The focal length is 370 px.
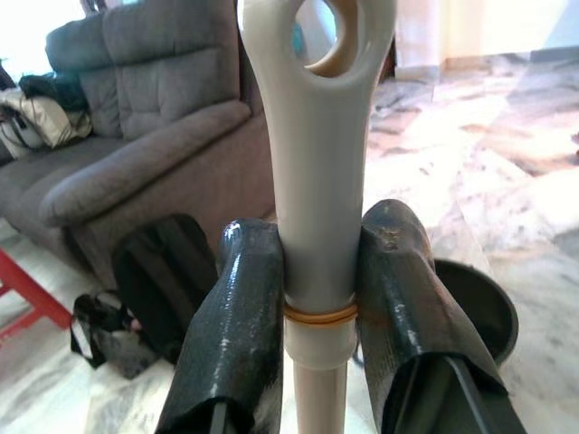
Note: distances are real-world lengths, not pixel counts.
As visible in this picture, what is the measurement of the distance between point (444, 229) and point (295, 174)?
1.299m

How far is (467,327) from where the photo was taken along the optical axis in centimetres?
6.9

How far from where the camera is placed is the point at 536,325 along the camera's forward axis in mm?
900

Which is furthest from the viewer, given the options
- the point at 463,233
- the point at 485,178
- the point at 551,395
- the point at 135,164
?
the point at 485,178

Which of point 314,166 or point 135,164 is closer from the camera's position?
point 314,166

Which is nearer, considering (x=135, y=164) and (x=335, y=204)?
(x=335, y=204)

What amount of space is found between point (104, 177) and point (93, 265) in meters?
0.302

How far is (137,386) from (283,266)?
1.115 metres

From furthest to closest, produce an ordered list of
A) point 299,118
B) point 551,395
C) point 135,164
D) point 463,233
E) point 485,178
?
point 485,178 > point 463,233 > point 135,164 > point 551,395 > point 299,118

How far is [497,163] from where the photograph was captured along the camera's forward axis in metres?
1.510

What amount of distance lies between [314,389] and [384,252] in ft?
0.198

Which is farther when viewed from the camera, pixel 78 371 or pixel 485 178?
pixel 485 178

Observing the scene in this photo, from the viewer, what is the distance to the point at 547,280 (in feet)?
3.238

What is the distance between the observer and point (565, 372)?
2.677 feet

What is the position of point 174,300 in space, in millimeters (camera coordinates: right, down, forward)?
(-313, 228, 978)

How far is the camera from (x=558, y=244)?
3.536ft

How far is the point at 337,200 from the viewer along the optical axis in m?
0.077

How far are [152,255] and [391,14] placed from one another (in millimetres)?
982

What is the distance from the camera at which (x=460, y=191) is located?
141.5 centimetres

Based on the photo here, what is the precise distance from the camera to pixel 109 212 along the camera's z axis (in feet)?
3.040

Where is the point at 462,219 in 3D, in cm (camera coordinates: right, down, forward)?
(59.9, 1.5, 128.2)

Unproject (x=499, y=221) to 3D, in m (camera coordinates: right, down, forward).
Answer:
(0.698, 0.020, 1.225)

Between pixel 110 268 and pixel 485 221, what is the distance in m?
1.172
